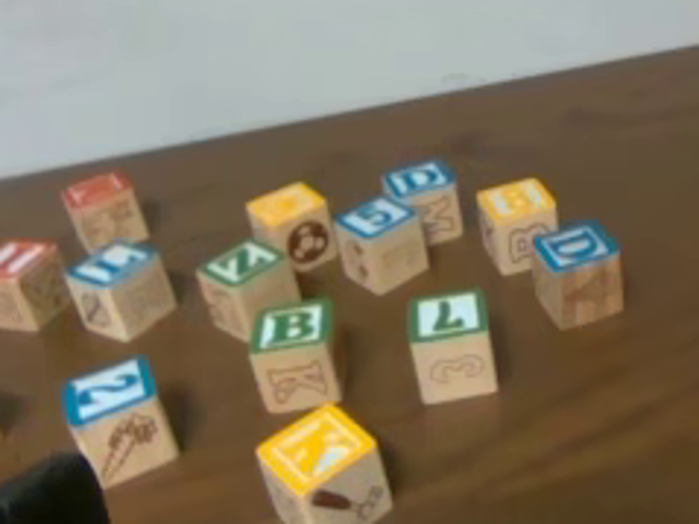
nearest pick (the spot at (x=135, y=393), the spot at (x=279, y=118)): spot at (x=135, y=393)
nearest pick (the spot at (x=615, y=218), the spot at (x=323, y=308)): spot at (x=323, y=308)
the spot at (x=615, y=218)–the spot at (x=323, y=308) distance (metres): 0.16
